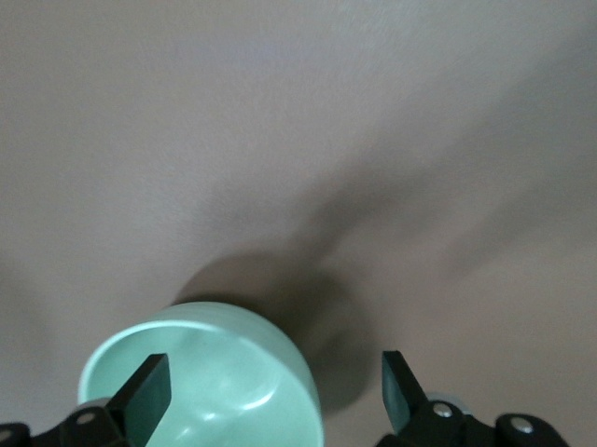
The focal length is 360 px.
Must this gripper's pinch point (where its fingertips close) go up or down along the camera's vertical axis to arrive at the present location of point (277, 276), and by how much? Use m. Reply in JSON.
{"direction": "up", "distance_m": 0.028}

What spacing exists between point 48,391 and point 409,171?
0.314 meters

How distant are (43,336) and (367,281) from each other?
240 millimetres

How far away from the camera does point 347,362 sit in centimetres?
23.5

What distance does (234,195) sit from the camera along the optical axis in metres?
0.210

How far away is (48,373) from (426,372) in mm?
279

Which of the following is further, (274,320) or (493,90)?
(274,320)

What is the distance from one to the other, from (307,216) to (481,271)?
10.4cm

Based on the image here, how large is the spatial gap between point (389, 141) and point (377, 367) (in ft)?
0.471

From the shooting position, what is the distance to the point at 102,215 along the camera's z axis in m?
0.225

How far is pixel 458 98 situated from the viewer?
0.585 feet

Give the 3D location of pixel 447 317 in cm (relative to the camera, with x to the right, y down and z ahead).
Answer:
(8.8, 5.5, 21.6)

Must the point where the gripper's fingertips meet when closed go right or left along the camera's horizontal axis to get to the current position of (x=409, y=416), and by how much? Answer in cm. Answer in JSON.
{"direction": "right", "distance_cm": 4.4}

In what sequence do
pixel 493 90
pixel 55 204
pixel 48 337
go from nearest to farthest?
pixel 493 90
pixel 55 204
pixel 48 337

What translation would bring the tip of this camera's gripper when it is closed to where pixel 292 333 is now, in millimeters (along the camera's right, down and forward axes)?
(5, 11, 70)

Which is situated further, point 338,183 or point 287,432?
point 287,432

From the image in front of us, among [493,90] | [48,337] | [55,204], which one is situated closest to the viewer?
[493,90]

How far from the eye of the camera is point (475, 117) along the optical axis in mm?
180

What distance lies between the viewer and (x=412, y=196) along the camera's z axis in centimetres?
19.6

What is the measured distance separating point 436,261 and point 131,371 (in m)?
0.182

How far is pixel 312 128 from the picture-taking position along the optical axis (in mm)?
192

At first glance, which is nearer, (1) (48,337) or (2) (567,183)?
(2) (567,183)

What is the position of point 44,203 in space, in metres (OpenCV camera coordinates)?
(-0.164, -0.014, 0.228)

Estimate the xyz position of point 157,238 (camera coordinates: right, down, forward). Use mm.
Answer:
(-90, 9, 225)

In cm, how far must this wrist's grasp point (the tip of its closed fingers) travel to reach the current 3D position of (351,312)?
7.3

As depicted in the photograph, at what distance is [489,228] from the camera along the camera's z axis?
19.6cm

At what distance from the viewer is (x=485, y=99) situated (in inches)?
6.95
